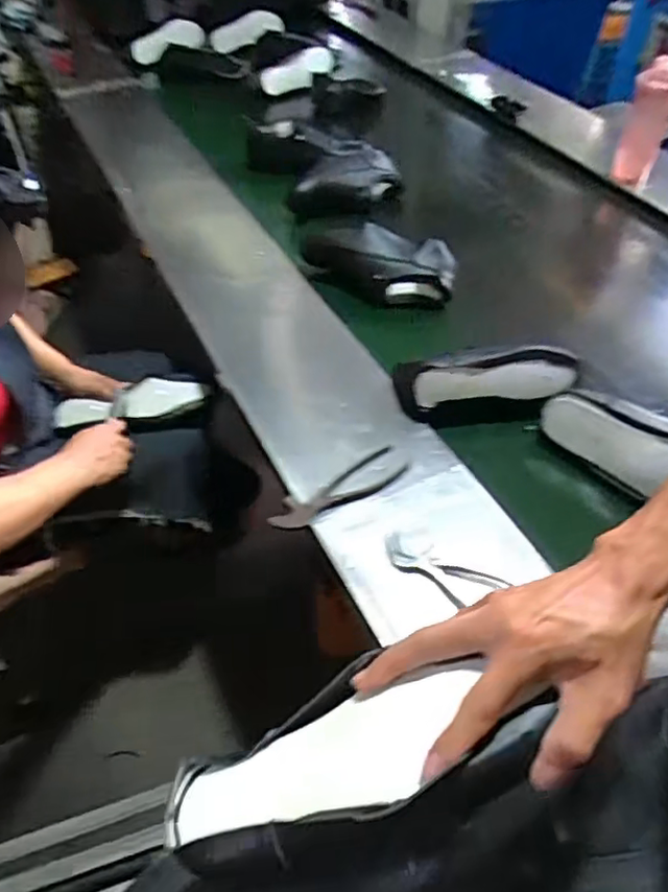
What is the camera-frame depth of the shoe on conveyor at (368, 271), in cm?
116.1
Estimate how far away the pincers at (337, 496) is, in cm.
83.9
